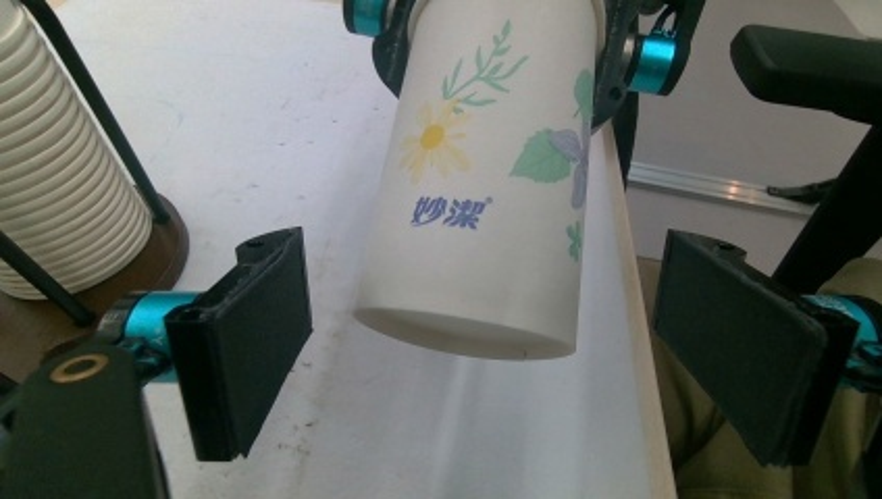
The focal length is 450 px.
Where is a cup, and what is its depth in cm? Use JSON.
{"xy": [483, 188], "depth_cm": 9.1}
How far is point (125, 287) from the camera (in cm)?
21.8
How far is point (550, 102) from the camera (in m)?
0.10
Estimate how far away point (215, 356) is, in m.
0.07
